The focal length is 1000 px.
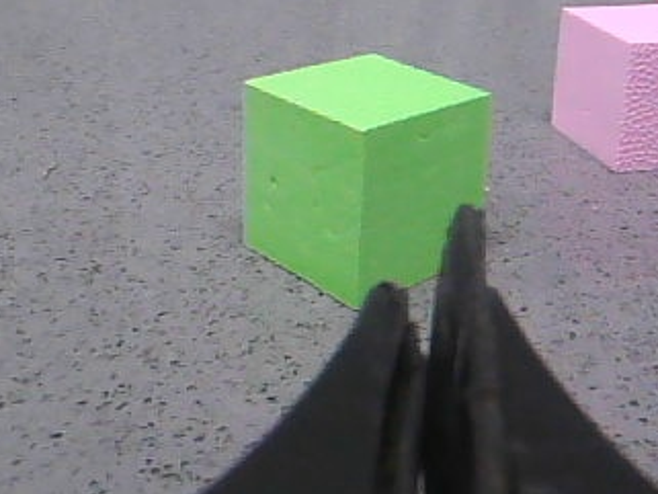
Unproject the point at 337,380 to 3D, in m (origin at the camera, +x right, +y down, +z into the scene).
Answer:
(0.001, 0.012, 0.095)

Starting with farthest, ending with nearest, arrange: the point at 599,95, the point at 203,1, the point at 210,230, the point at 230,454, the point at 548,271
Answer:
the point at 203,1, the point at 599,95, the point at 210,230, the point at 548,271, the point at 230,454

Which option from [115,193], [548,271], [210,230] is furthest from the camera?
[115,193]

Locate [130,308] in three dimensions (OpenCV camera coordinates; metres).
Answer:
(-0.061, 0.018, 0.326)

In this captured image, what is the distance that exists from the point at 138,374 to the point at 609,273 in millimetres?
162

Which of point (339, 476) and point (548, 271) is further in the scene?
point (548, 271)

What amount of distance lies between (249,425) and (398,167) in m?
0.091

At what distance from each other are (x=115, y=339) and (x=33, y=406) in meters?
0.035

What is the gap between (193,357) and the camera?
0.992ft

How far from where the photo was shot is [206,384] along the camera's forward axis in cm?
29.1

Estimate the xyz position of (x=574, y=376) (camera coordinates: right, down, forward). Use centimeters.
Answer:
(7.2, 3.8, 29.4)

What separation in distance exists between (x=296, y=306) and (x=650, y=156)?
193 mm

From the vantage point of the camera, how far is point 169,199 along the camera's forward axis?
39.9cm

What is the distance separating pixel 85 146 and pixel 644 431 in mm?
275

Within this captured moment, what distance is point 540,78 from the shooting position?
55.6 centimetres

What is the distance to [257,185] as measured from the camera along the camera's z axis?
0.347 metres

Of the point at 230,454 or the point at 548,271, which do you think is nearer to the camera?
the point at 230,454

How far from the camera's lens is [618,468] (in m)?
0.078

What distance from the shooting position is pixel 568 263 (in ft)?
1.170

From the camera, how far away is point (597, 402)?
283mm

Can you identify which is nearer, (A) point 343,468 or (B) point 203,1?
(A) point 343,468

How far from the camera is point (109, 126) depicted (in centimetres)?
47.2

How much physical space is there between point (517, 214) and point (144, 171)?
154mm
